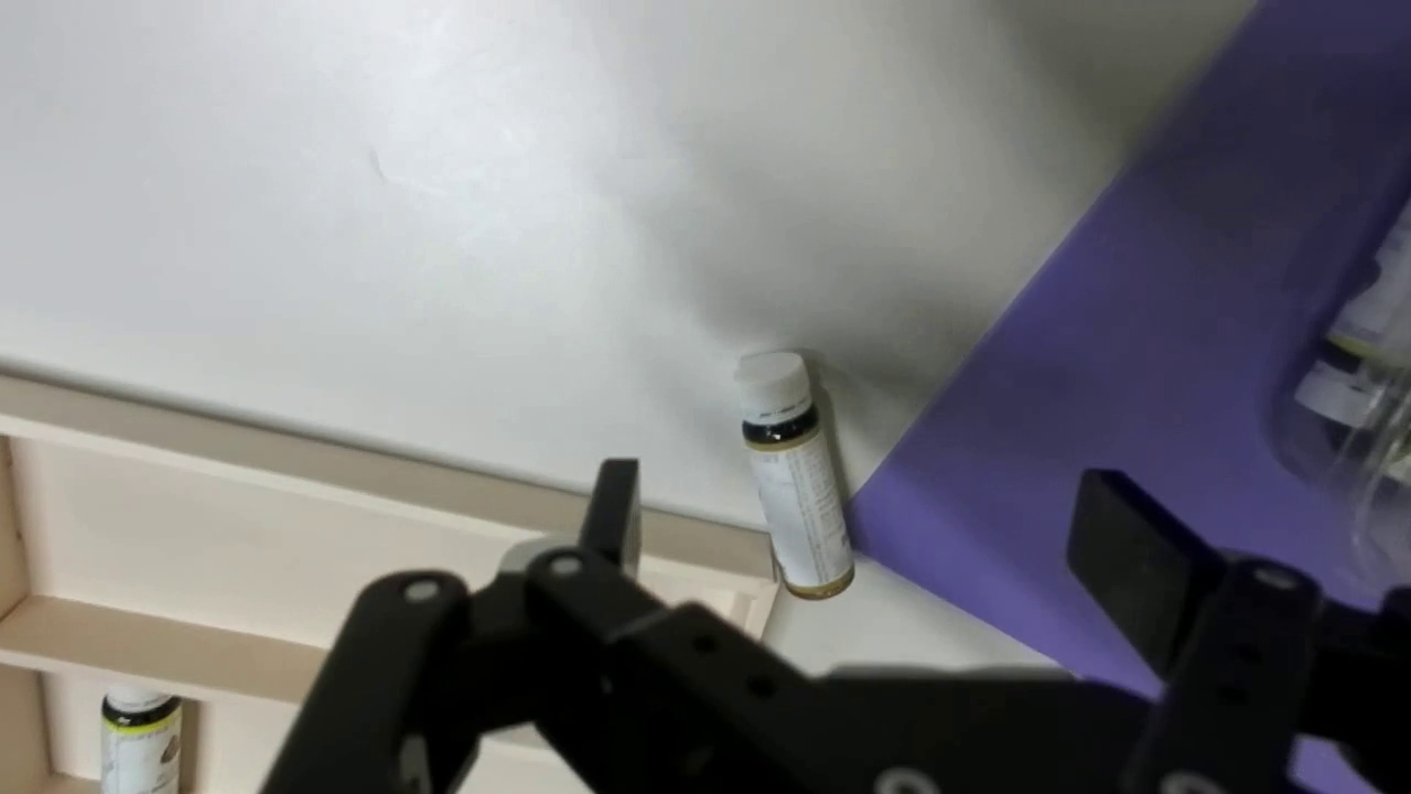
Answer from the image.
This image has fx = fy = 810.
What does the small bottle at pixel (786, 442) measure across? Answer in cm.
2.3 centimeters.
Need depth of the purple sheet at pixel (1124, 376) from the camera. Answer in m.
0.250 meters.
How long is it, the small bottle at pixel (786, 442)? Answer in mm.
80 millimeters.
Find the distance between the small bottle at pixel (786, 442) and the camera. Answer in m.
0.236 meters.
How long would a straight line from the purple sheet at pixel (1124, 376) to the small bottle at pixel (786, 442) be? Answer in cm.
10.8 centimeters.
